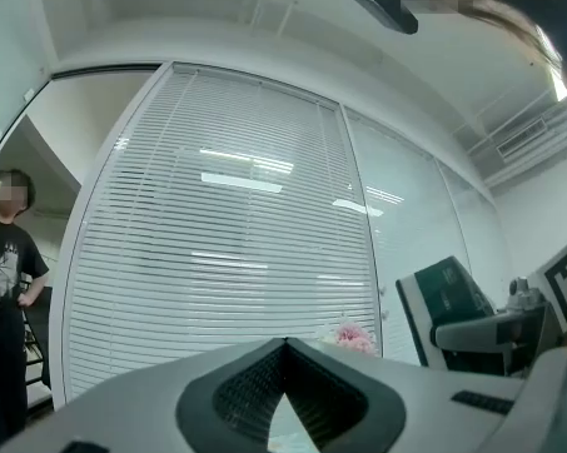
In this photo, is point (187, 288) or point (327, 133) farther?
point (327, 133)

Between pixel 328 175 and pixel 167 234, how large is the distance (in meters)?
0.71

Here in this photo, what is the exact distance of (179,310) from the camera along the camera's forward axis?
46.1 cm

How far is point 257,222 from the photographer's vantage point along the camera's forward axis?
2.143ft

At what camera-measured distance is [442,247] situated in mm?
989

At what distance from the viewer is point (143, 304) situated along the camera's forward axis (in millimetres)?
432

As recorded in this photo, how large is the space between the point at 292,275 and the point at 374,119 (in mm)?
1331

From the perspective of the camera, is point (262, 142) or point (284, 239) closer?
point (284, 239)

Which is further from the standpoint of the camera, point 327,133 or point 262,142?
point 327,133

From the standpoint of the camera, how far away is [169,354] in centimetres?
40.1

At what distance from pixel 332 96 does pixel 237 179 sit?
0.98m

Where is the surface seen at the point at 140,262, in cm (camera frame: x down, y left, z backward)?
(9.7, 42.4, -47.5)

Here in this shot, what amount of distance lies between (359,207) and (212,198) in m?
0.64

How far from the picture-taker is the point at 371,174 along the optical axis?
0.98 metres

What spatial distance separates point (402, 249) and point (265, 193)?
69.9 cm

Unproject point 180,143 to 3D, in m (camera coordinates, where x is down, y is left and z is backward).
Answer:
(-0.341, 0.407, -0.683)

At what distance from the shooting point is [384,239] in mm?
810

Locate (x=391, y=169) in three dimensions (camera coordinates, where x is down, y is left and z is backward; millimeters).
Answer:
(-372, -674, -1087)

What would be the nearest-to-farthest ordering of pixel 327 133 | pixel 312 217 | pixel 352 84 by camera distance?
pixel 312 217
pixel 327 133
pixel 352 84

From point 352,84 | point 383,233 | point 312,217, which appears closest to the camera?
point 312,217

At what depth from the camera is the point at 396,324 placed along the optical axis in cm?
65.0

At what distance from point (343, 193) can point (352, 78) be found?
1497 mm

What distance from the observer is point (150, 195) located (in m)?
0.56
